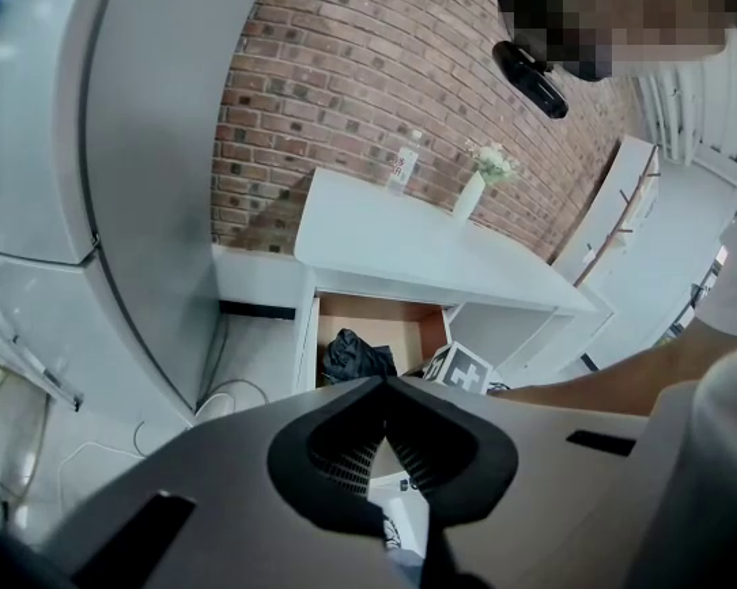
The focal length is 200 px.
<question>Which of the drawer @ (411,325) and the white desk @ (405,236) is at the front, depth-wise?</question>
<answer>The white desk.</answer>
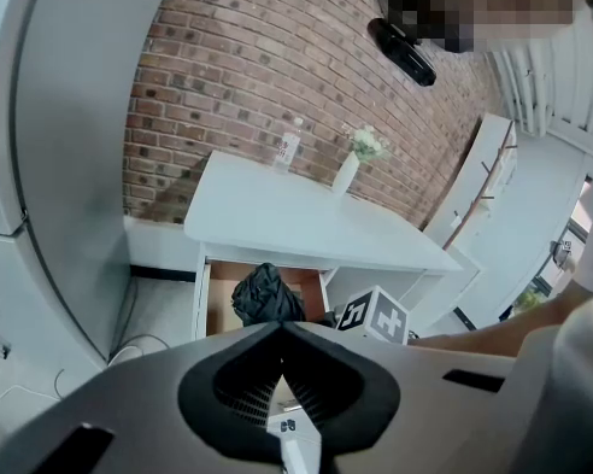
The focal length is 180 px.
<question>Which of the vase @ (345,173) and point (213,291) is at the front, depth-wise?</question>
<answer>Point (213,291).</answer>
